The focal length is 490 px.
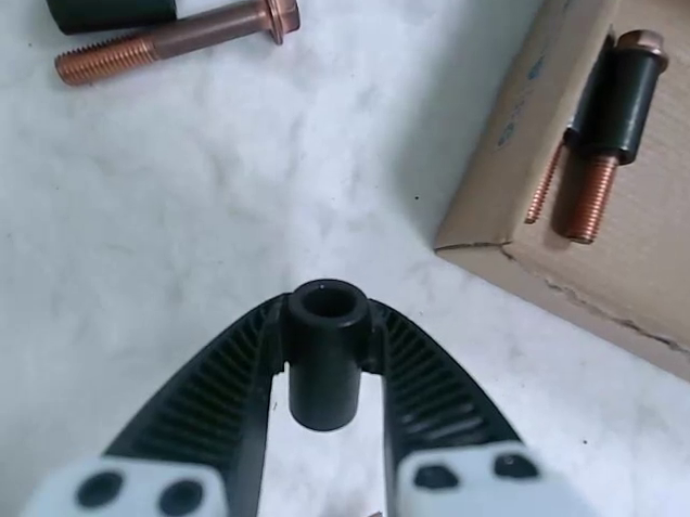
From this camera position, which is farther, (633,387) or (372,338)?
(633,387)

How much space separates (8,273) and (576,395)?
18.3cm

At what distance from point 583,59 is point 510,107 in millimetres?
33

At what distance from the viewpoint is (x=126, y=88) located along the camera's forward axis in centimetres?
15.3

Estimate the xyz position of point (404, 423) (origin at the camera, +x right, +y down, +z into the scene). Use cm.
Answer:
(1.1, 3.0, 8.9)

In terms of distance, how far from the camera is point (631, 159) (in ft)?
0.516

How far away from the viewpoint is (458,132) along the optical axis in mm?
166

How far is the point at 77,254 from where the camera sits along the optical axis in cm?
14.8

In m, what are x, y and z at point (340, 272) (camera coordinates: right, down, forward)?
(-0.002, 0.005, 0.158)

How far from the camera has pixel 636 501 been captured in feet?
0.545

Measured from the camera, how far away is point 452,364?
0.104 m

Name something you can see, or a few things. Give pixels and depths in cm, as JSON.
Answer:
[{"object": "black cylindrical sleeve", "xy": [326, 373], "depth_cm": 12.2}]

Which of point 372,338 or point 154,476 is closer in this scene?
point 154,476

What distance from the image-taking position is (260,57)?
0.520 feet

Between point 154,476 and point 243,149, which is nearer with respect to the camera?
point 154,476

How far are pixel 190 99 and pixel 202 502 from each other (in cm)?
12.3

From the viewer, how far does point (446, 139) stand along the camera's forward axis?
0.165 m

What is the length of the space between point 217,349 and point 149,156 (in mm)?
74
